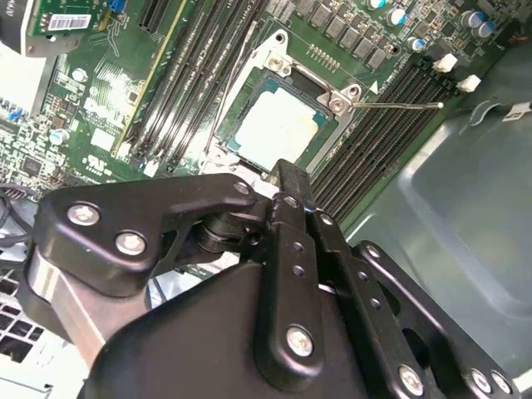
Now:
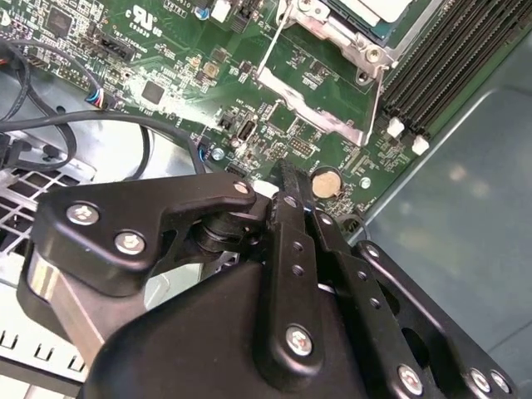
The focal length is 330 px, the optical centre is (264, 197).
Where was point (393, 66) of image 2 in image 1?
hidden
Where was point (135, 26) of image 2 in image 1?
[90, 168]
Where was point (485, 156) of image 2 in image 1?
hidden
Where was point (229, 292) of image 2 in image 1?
on the gripper
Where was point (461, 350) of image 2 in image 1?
on the gripper
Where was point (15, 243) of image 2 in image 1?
out of view
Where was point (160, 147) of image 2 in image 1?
hidden
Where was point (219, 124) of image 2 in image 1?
hidden
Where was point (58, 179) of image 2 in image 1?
hidden
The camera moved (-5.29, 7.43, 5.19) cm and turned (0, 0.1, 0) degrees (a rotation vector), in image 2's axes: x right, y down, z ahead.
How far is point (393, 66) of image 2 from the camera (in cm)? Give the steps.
Same point in image 1: hidden, so can't triangulate
Depth by eye: about 18.9 cm
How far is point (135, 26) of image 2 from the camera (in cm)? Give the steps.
Same point in image 1: (90, 168)
Lens distortion: small
With the camera's turn undone = (90, 168) rotated by (0, -0.1, 0) degrees = (89, 168)
Shift in y = 168 - 26 = 142 px
Pixels from centre = 168 - 197 = -29 px
Depth = (focal length * move down - pixels from centre * move ahead) / shift = (330 * 7.43 - (-29) * 5.19) / 142 = (2451.9 - (-150.51)) / 142 = 2602.41 / 142 = 18.3 cm
